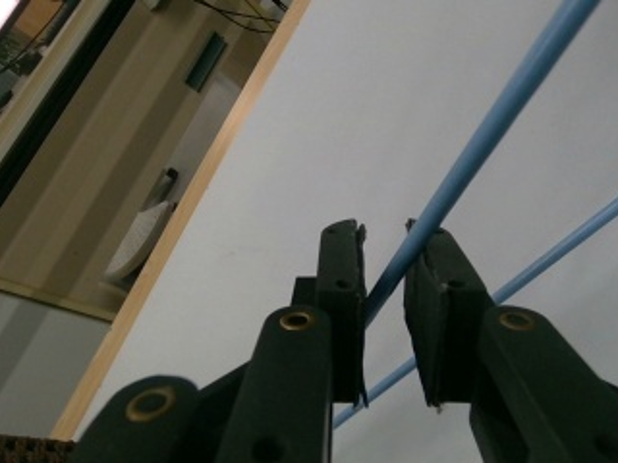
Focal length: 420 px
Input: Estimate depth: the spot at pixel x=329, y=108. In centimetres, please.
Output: About 32.6 cm.
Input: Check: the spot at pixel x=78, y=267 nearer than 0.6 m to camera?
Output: Nope.
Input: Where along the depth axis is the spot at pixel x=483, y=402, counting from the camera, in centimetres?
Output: About 7.1 cm.
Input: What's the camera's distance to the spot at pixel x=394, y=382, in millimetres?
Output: About 187 mm.
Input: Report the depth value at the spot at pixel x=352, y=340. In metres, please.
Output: About 0.079 m.
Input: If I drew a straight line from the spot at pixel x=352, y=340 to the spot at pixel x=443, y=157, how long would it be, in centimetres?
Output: About 17.2 cm.
